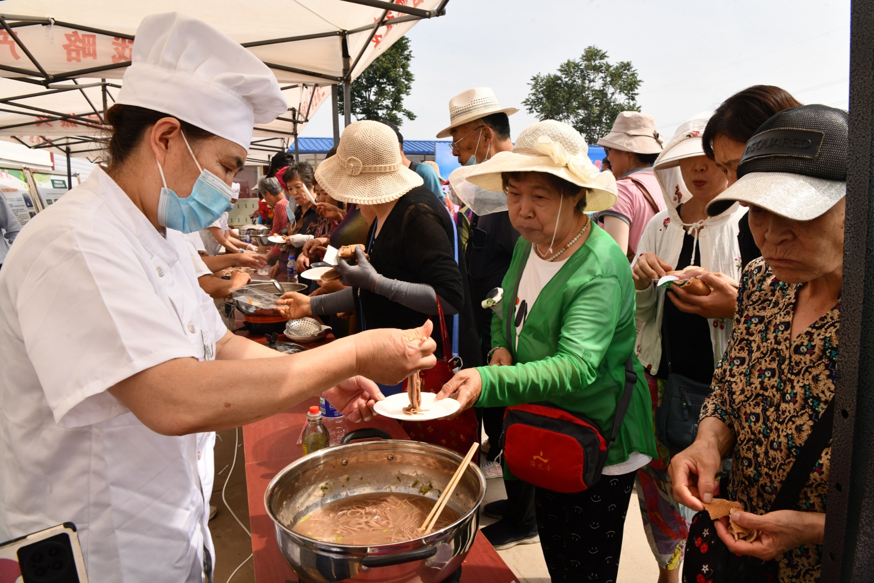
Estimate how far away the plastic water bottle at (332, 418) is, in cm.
224.2
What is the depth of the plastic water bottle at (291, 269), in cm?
531.2
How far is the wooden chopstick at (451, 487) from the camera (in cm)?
132.3
